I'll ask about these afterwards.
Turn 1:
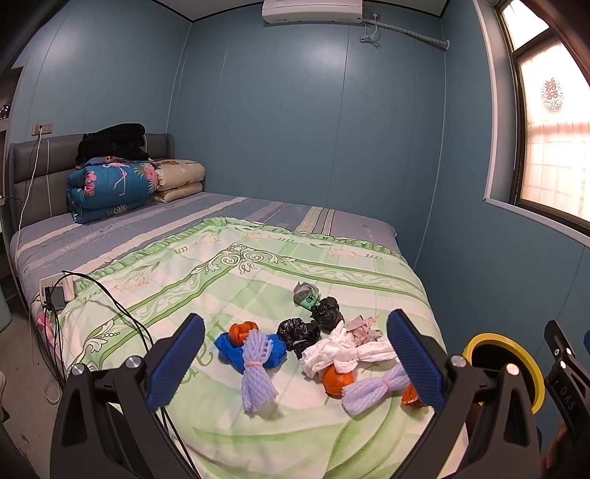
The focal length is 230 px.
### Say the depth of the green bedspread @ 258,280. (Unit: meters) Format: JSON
{"answer_m": 0.62}

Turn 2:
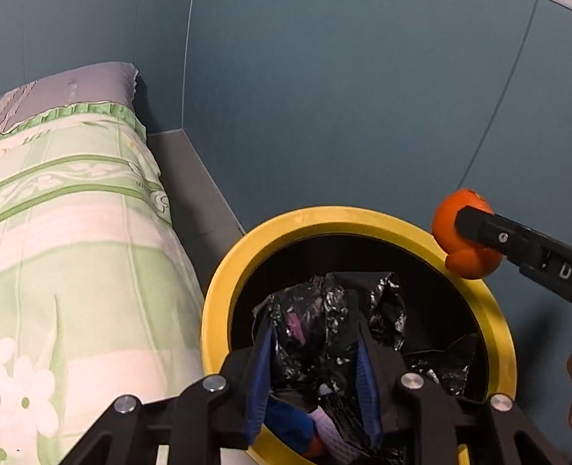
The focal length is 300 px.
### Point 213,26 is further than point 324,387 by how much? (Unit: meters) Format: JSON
{"answer_m": 0.83}

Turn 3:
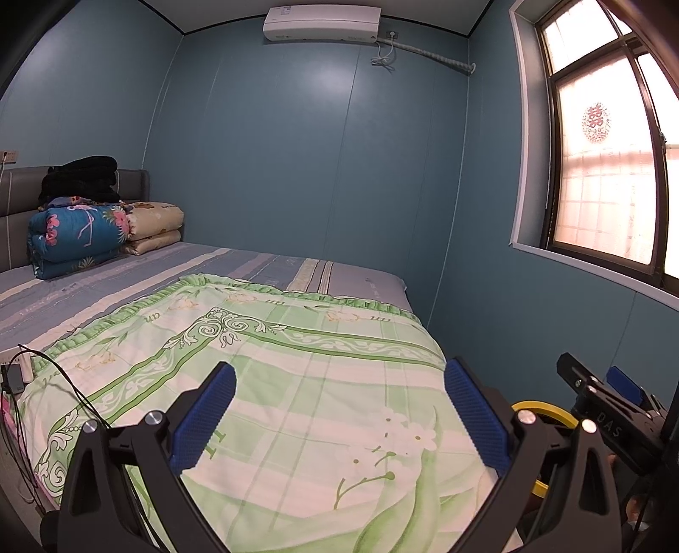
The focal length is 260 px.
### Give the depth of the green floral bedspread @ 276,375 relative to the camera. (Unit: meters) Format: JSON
{"answer_m": 0.51}

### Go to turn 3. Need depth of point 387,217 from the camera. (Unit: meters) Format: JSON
{"answer_m": 1.72}

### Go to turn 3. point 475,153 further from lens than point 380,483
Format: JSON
{"answer": true}

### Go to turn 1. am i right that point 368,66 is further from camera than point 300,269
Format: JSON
{"answer": true}

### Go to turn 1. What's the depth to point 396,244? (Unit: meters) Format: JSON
{"answer_m": 1.21}

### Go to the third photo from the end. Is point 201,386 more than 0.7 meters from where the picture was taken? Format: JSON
{"answer": false}

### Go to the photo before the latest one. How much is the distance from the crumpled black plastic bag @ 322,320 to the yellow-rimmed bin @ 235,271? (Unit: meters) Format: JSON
{"answer_m": 0.13}

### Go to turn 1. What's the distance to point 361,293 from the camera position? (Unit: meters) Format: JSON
{"answer_m": 0.59}

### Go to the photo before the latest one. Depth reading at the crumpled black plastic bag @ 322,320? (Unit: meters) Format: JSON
{"answer_m": 0.10}

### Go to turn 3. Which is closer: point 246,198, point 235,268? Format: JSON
{"answer": "point 235,268"}

